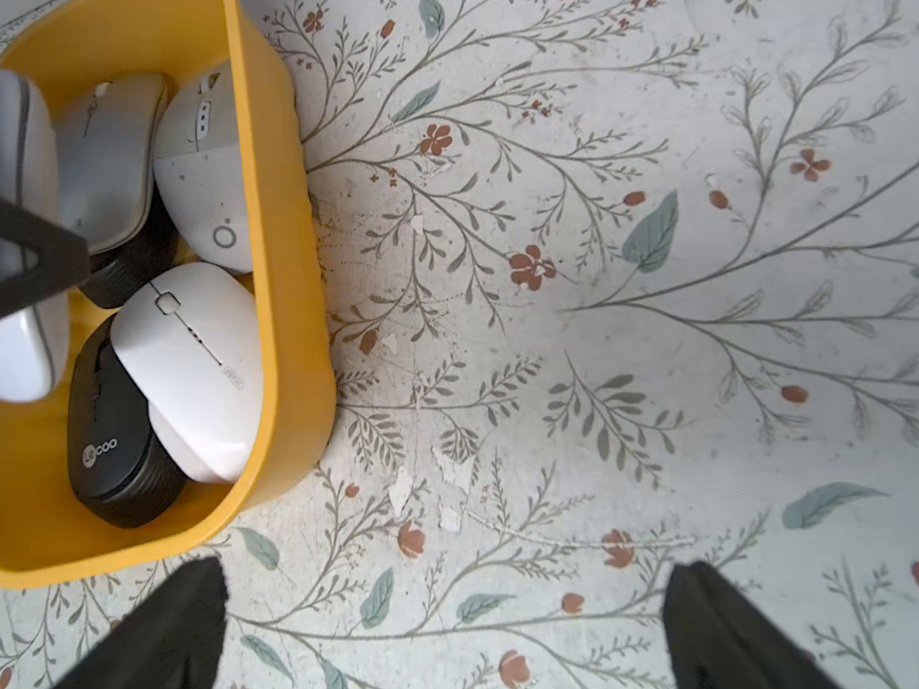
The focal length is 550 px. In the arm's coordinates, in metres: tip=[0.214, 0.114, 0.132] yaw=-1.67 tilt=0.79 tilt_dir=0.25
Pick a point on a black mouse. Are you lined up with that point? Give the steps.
Black mouse: pixel (113, 441)
Spot straight below the gripper: (563, 506)
Gap right in the picture: about -0.189 m
Gap up in the picture: about 0.021 m
Picture right, in the arm's axes = (cos(yaw), sin(yaw)) = (cos(-1.67), sin(-1.67)) = (-0.099, -0.995)
Picture up, in the arm's axes = (-sin(yaw), cos(yaw)) = (0.995, -0.099)
Move = gap right * picture right + gap up * picture up = -0.189 * (-0.099, -0.995) + 0.021 * (0.995, -0.099) = (0.040, 0.186) m
New position = tip + move = (0.214, 0.114) + (0.040, 0.186) = (0.254, 0.300) m
Length of the move = sqrt(0.040^2 + 0.186^2) = 0.190 m
Lined up (within 0.02 m)? 0.190 >= 0.02, so no
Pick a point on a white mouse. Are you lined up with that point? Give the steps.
White mouse: pixel (191, 366)
Spot straight below the gripper: (563, 506)
Gap right in the picture: about -0.138 m
Gap up in the picture: about 0.049 m
Picture right, in the arm's axes = (cos(yaw), sin(yaw)) = (cos(-1.67), sin(-1.67)) = (-0.099, -0.995)
Picture up, in the arm's axes = (-sin(yaw), cos(yaw)) = (0.995, -0.099)
Move = gap right * picture right + gap up * picture up = -0.138 * (-0.099, -0.995) + 0.049 * (0.995, -0.099) = (0.062, 0.132) m
New position = tip + move = (0.214, 0.114) + (0.062, 0.132) = (0.276, 0.246) m
Length of the move = sqrt(0.062^2 + 0.132^2) = 0.146 m
Lined up (within 0.02 m)? 0.146 >= 0.02, so no
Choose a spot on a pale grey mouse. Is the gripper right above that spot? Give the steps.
Pale grey mouse: pixel (9, 358)
Spot straight below the gripper: (563, 506)
Gap right in the picture: about -0.173 m
Gap up in the picture: about 0.047 m
Picture right, in the arm's axes = (cos(yaw), sin(yaw)) = (cos(-1.67), sin(-1.67)) = (-0.099, -0.995)
Picture up, in the arm's axes = (-sin(yaw), cos(yaw)) = (0.995, -0.099)
Move = gap right * picture right + gap up * picture up = -0.173 * (-0.099, -0.995) + 0.047 * (0.995, -0.099) = (0.064, 0.167) m
New position = tip + move = (0.214, 0.114) + (0.064, 0.167) = (0.278, 0.281) m
Length of the move = sqrt(0.064^2 + 0.167^2) = 0.179 m
Lined up (within 0.02 m)? 0.179 >= 0.02, so no
